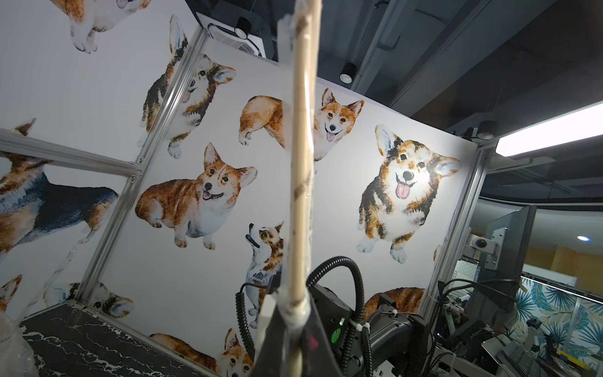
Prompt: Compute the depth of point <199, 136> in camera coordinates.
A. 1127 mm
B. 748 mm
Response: B

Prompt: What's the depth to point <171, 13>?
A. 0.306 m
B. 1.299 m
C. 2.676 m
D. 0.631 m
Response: D

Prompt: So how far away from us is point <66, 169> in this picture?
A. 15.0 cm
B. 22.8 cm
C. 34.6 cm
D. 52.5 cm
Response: D

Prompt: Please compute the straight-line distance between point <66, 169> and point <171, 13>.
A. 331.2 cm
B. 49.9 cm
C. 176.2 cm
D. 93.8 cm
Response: B

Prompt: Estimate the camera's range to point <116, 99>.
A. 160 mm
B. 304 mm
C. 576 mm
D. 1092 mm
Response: C

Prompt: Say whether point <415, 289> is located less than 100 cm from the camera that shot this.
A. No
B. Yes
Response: B

